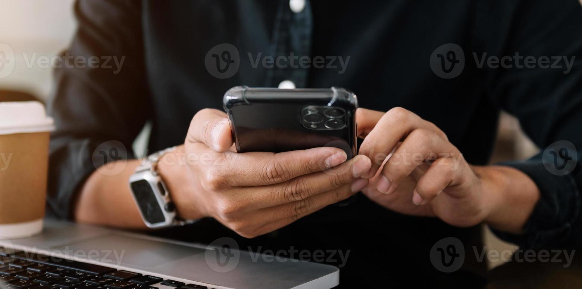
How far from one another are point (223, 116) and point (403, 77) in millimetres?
479

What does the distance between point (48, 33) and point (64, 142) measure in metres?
2.37

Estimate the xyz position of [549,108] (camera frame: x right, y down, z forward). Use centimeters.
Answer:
(42, -6, 85)

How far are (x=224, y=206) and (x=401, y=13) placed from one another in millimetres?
519

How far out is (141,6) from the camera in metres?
1.00

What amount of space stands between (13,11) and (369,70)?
8.53 feet

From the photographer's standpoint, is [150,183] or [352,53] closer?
[150,183]

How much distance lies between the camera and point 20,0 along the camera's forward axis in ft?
9.38

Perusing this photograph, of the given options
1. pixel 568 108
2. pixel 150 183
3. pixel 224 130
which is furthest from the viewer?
pixel 568 108

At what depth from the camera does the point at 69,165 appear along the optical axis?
80 cm

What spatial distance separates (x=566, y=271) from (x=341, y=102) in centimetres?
33

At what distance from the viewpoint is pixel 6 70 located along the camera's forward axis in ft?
10.1

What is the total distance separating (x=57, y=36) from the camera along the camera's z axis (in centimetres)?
294

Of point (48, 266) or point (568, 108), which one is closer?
point (48, 266)

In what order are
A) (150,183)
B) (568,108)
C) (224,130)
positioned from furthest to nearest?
(568,108) > (150,183) > (224,130)

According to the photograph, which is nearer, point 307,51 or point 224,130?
point 224,130

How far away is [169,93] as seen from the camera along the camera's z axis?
3.16 feet

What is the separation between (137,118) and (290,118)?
0.69 metres

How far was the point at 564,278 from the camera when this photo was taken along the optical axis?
1.69ft

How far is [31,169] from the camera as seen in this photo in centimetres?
64

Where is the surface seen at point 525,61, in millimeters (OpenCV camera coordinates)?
(395, -140, 883)

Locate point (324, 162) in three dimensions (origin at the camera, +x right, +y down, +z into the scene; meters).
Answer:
(0.03, 0.02, 0.45)

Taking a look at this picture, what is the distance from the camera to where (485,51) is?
0.90 metres
